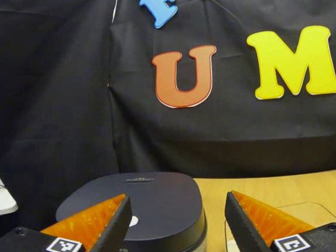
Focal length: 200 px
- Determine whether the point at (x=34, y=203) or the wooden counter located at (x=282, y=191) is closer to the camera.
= wooden counter located at (x=282, y=191)
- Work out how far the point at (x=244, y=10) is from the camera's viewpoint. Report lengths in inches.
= 24.5
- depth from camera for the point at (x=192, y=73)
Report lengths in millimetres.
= 795
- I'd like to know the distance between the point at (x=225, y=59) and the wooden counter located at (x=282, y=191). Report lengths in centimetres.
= 59.0
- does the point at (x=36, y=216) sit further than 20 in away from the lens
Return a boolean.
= true
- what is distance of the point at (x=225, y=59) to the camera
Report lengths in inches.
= 28.0
